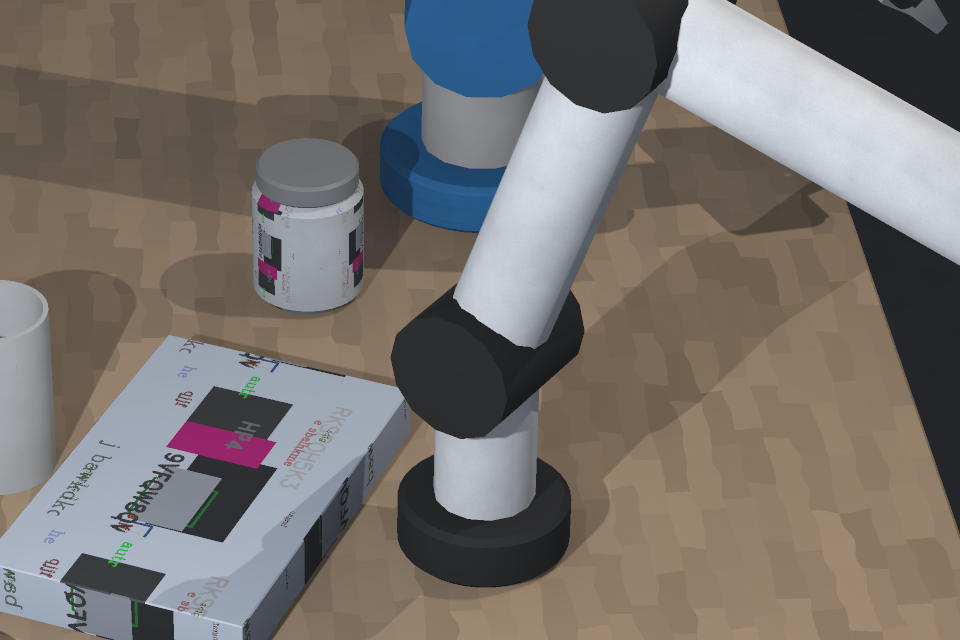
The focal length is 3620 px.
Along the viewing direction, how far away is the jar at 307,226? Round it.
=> About 225 centimeters.
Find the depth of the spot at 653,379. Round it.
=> It's about 224 centimeters away.
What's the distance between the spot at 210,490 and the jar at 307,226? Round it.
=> About 24 centimeters, straight-line.
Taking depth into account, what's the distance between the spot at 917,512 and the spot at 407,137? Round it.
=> Best guess: 48 centimeters.
